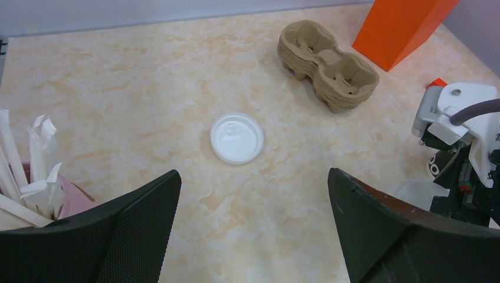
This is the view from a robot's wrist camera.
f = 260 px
I need the distance from the fingertips to the white lid near (236, 132). I need it in meters.

0.309 meters

